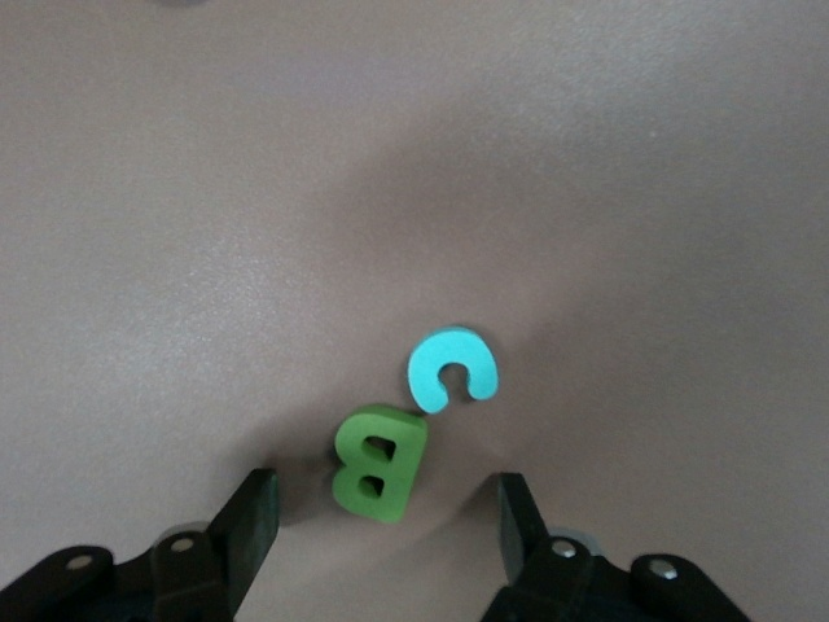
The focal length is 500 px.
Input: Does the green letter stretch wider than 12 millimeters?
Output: yes
